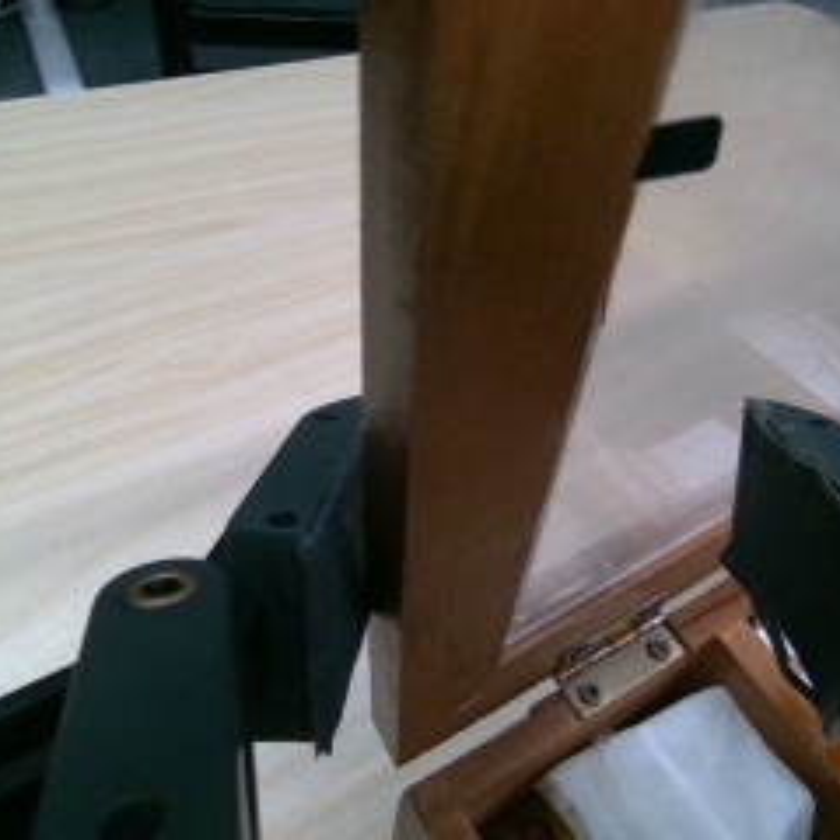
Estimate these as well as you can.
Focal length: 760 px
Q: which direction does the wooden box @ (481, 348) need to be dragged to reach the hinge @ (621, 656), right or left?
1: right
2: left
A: 1
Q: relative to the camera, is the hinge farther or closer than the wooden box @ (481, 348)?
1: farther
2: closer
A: 1
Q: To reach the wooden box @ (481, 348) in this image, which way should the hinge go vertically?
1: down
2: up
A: 2
